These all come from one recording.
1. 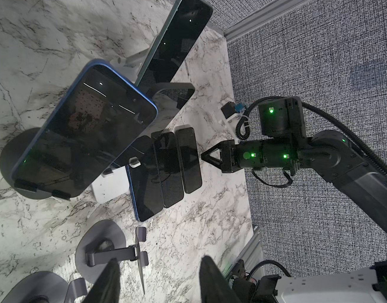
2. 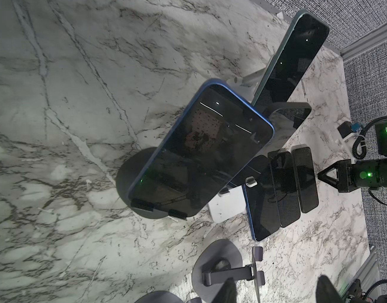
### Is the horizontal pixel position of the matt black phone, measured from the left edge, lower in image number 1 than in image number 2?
yes

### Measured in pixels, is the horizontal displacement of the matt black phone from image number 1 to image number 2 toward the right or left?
right

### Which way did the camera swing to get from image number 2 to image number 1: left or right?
right

